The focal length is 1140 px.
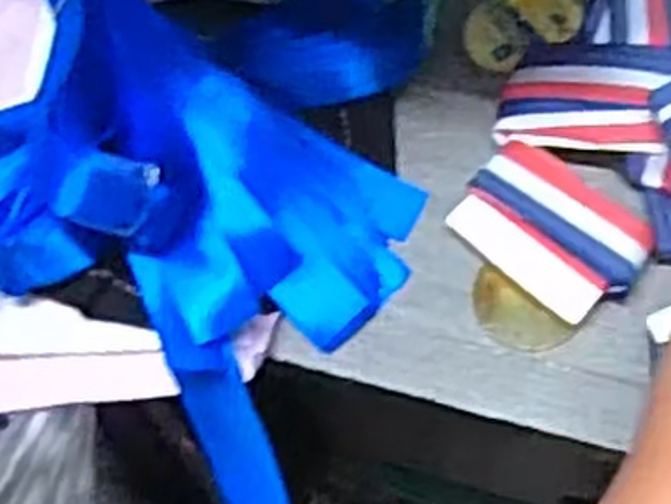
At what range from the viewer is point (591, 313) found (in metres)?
0.43

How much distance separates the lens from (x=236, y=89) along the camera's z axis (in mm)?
465

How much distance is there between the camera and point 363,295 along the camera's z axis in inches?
17.66

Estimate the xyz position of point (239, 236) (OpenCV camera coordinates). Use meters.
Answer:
(-0.035, -0.006, 0.439)

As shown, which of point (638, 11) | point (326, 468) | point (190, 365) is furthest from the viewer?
point (326, 468)

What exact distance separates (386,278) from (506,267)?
48mm

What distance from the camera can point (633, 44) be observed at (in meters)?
0.47

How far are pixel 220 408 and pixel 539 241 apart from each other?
5.39 inches

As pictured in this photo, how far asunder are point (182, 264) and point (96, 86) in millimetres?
75

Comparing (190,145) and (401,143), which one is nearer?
(190,145)

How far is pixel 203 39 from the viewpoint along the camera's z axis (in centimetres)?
47.7

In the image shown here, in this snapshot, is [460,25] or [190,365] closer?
[190,365]

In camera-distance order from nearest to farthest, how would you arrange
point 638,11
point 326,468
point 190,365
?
point 190,365, point 638,11, point 326,468

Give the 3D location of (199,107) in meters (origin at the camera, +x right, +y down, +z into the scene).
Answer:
(-0.052, -0.057, 0.456)

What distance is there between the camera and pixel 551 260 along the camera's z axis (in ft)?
1.45

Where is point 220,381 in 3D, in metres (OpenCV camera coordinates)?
(-0.042, 0.047, 0.442)

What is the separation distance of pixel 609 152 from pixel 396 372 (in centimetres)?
12.1

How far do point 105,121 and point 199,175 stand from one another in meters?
0.04

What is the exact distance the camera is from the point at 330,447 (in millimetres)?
802

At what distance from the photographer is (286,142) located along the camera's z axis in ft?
1.51

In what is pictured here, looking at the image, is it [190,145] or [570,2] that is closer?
[190,145]

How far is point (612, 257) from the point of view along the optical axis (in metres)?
0.43

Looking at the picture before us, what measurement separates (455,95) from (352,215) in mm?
85
